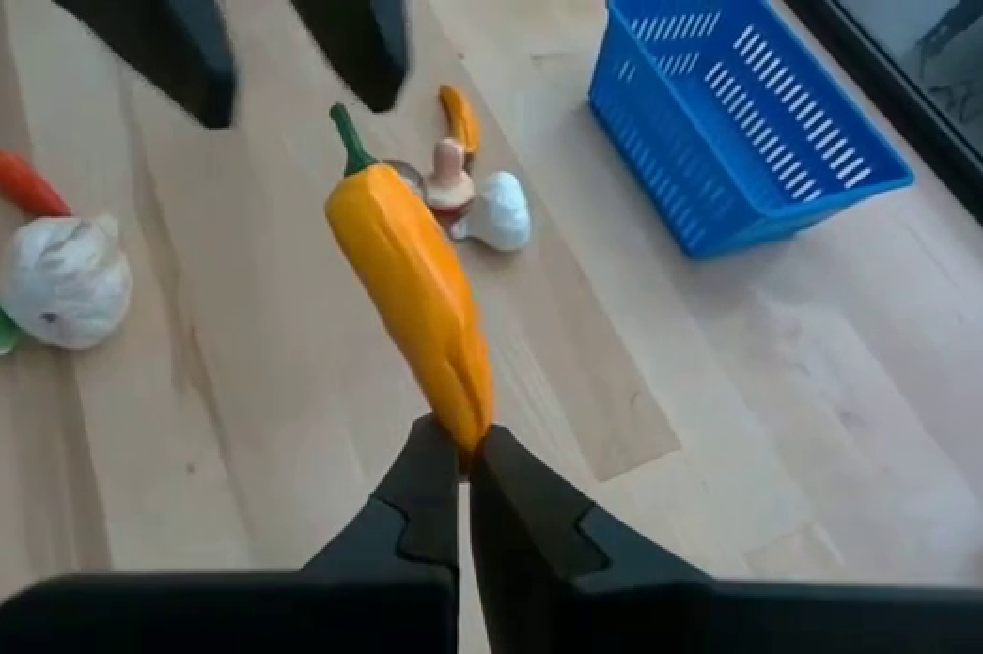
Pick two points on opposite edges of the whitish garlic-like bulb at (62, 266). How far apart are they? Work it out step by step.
Physical size ≈ 4.7 cm
Edges: (62, 217), (62, 346)
Apparent size = 346 - 217 = 129 px
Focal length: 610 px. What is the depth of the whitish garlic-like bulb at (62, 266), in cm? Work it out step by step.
Depth = focal length × physical size / apparent size = 610 × 4.7 / 129 = 22.2 cm
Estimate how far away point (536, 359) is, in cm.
28.1
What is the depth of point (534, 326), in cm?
28.9
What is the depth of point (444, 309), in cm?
9.6
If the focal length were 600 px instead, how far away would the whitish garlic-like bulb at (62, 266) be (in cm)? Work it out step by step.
Depth = focal length × physical size / apparent size = 600 × 4.7 / 129 = 21.9 cm
